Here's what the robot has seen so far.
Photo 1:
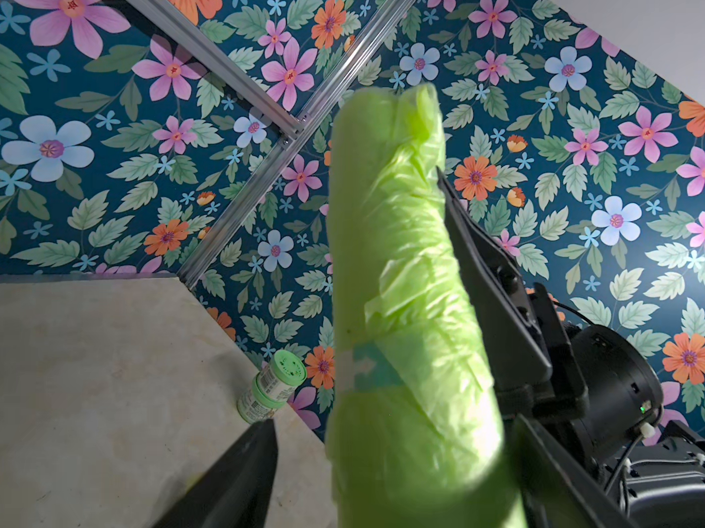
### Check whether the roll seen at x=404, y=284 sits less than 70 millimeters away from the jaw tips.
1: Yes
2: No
1

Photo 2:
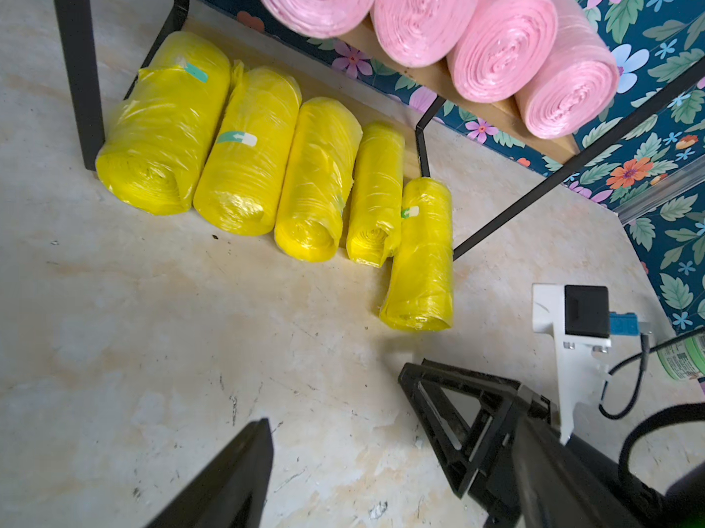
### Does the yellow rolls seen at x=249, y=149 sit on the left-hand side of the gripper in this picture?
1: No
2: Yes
2

